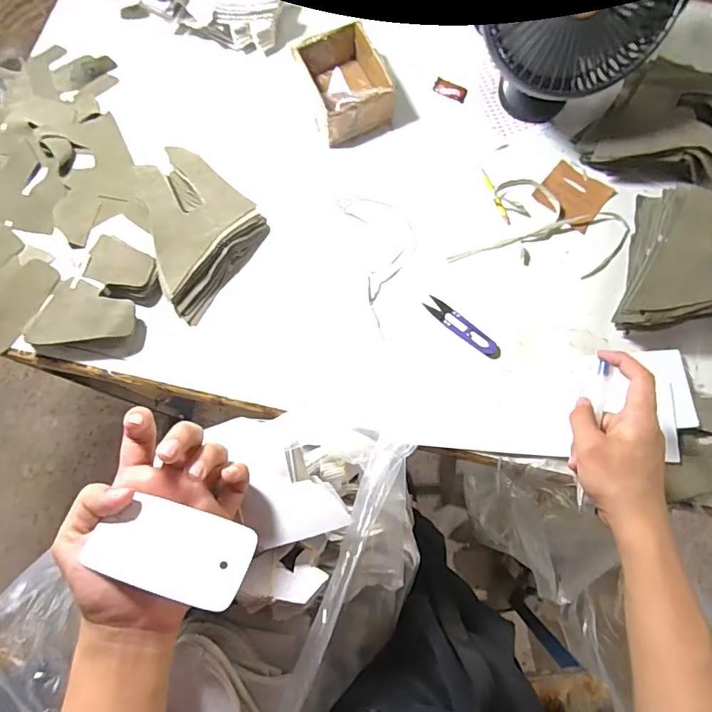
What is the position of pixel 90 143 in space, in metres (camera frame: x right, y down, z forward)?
(-0.365, -0.292, 0.644)

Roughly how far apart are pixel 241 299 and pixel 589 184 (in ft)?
1.572

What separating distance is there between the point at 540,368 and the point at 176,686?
456 mm

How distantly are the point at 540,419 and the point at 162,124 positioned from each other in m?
0.634

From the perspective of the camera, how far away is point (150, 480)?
0.330 metres

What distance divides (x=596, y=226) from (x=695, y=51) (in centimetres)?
33.5

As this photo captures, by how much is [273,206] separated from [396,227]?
16.6 centimetres

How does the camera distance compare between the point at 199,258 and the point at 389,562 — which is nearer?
the point at 389,562

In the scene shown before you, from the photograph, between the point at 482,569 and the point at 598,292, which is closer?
the point at 598,292

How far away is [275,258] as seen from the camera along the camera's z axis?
600 millimetres

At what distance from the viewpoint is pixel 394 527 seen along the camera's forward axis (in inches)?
18.68

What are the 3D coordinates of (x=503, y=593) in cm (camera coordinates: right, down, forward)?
(38.4, 62.0, 122.5)

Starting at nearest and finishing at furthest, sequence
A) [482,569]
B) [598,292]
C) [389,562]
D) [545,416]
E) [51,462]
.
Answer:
[389,562], [545,416], [598,292], [482,569], [51,462]

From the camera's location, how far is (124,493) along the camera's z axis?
31.0 centimetres

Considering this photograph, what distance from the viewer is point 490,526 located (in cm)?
76.0

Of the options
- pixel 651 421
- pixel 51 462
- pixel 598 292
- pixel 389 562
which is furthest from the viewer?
pixel 51 462

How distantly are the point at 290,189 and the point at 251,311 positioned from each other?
0.587 feet

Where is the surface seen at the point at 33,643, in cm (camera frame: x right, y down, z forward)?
(-24.7, 22.0, 35.9)

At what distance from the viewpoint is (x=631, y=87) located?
0.581 m

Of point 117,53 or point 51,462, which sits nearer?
point 117,53

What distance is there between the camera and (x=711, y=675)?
1.029 feet

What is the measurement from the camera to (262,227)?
59.6 centimetres

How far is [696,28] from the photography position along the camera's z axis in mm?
689
